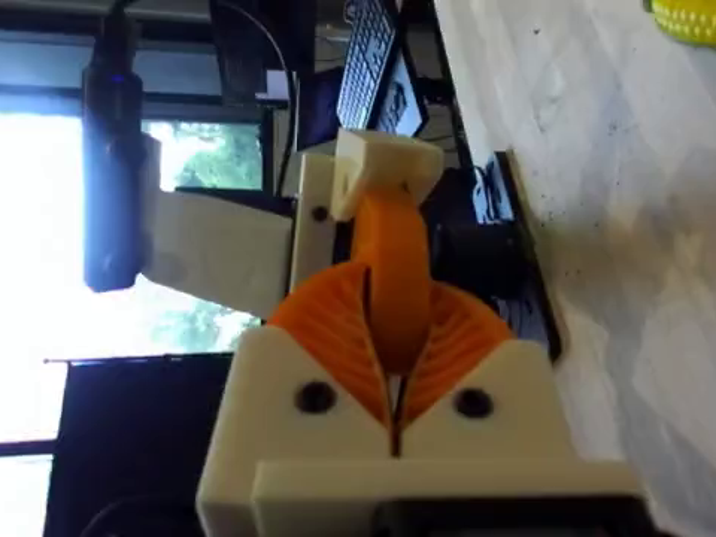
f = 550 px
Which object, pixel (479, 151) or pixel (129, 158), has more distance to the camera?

Pixel (479, 151).

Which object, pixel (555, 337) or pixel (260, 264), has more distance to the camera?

Pixel (555, 337).

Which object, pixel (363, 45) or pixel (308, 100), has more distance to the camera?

Pixel (308, 100).

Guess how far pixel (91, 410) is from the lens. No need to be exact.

1855 mm.

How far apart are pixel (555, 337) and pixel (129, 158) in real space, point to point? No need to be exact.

313 mm.

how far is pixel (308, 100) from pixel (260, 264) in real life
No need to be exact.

1428 mm.

